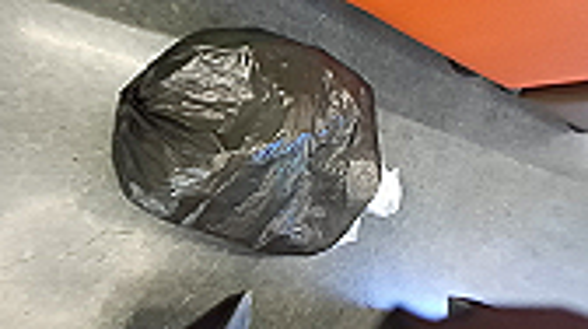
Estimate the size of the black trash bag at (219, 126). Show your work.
True span ≈ 32.0 cm
Opposite edges: (125, 96), (378, 177)
Apparent span = √((378 − 125)² + (177 − 96)²) = 266 px
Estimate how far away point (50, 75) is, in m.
0.431
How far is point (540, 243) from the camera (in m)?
1.057
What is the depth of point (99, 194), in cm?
46.3
